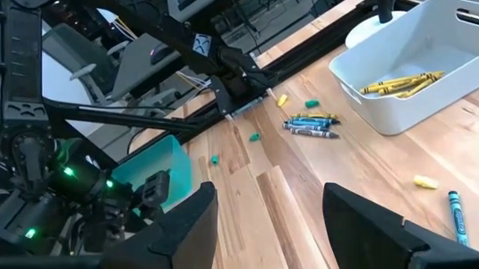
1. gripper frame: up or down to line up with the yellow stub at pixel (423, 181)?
down
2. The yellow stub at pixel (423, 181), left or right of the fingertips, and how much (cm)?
19.5 to the right
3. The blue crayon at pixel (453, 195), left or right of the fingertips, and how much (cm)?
21.2 to the right
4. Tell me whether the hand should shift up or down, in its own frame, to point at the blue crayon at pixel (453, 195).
down
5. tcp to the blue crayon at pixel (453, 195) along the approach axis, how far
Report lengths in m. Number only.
0.177
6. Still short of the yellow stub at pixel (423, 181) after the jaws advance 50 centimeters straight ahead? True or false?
False.
